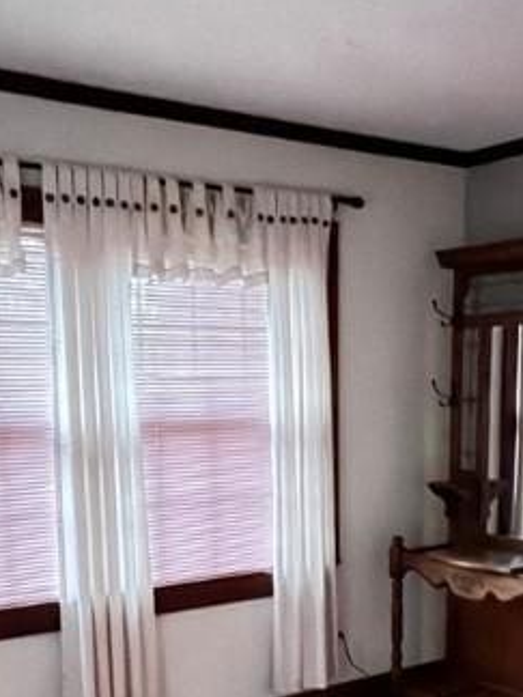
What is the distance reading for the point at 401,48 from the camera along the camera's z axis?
313 cm

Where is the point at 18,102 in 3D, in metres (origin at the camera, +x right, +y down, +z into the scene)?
(-0.81, -0.81, 3.58)

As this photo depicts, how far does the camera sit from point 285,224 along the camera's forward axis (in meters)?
4.03

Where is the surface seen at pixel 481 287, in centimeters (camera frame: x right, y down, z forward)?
(98, -26, 432)

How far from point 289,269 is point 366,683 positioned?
1.89 m

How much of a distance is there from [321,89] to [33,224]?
1.12 m

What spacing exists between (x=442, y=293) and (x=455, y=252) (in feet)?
0.83

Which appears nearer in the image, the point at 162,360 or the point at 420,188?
the point at 162,360

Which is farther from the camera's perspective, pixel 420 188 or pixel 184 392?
pixel 420 188

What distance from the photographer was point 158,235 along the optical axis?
374 centimetres

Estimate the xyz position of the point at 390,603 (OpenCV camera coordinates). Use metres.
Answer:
(0.60, 1.19, 4.32)

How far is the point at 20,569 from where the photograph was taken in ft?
11.4

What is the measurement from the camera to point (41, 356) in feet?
11.7

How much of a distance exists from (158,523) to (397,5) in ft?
6.60

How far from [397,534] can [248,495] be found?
32.6 inches

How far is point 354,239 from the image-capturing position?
4.28m

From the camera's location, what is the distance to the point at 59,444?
3.52 metres

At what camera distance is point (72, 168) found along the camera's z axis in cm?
360

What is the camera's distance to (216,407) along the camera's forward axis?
388cm

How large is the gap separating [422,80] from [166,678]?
2.42 metres

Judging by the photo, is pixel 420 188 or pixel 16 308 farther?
pixel 420 188
